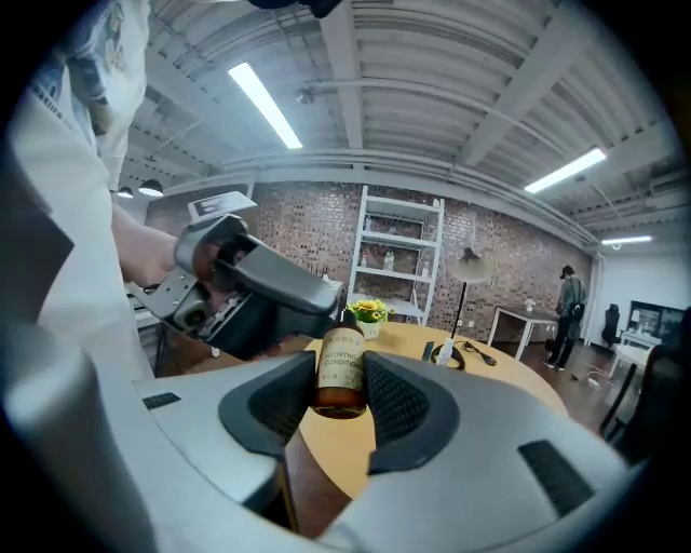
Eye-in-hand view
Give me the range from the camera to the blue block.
No blue block in view.
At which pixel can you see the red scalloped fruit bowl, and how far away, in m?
Not found.
